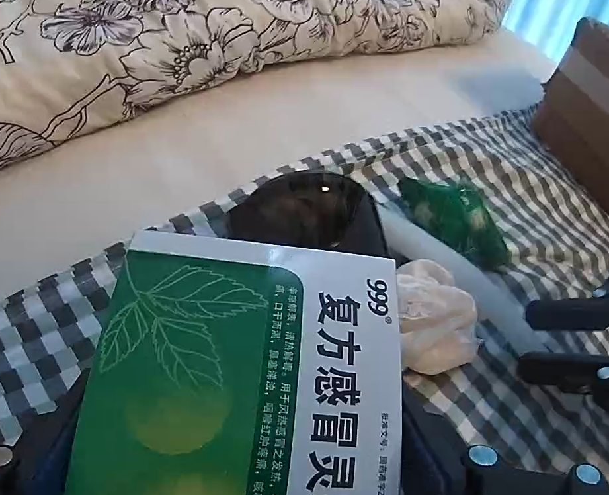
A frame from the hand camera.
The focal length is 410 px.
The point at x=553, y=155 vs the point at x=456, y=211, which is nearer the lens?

the point at x=456, y=211

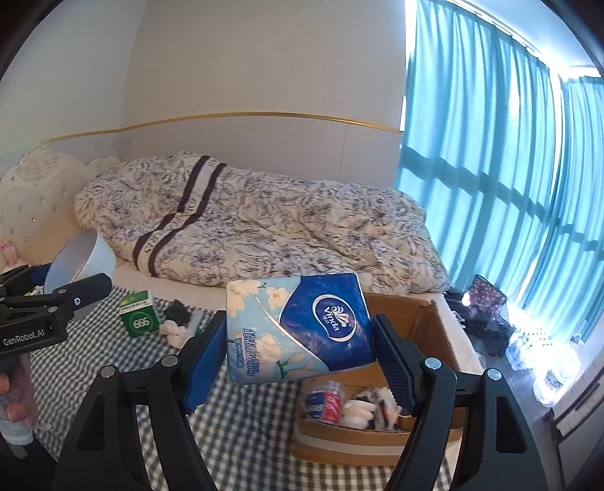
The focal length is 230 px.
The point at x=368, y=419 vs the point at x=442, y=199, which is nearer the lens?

the point at x=368, y=419

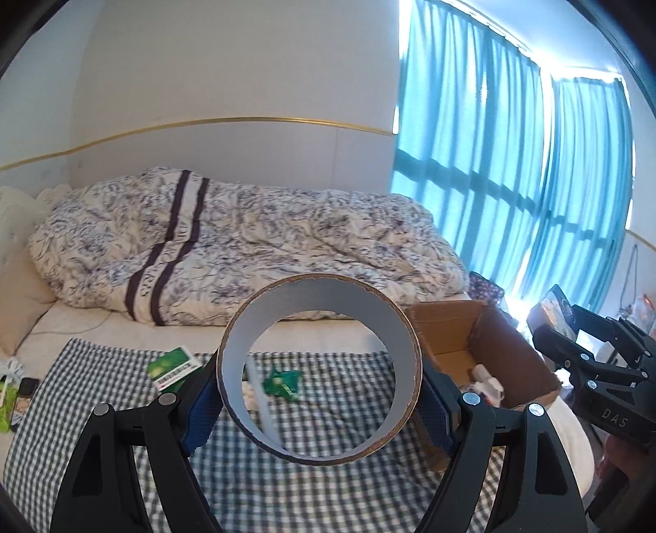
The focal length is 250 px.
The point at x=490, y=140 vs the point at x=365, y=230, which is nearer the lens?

the point at x=365, y=230

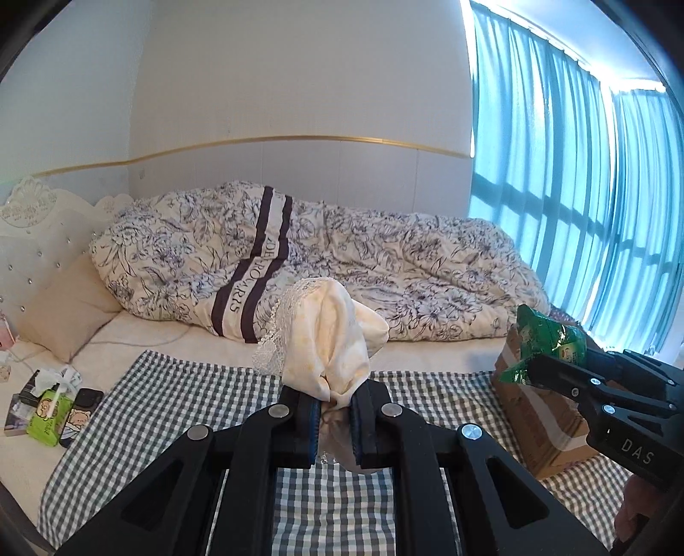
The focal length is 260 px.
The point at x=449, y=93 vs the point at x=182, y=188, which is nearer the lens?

the point at x=449, y=93

